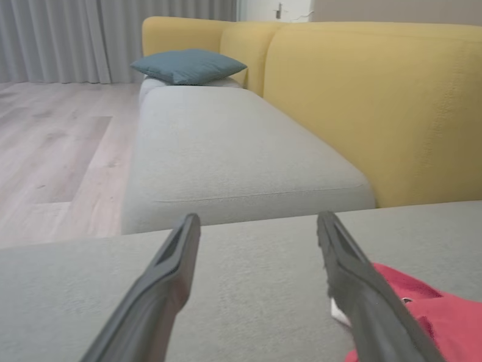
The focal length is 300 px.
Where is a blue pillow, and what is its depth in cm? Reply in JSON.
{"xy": [187, 67], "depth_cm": 151.6}
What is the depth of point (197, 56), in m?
1.641
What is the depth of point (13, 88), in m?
2.763
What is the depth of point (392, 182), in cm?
70.3
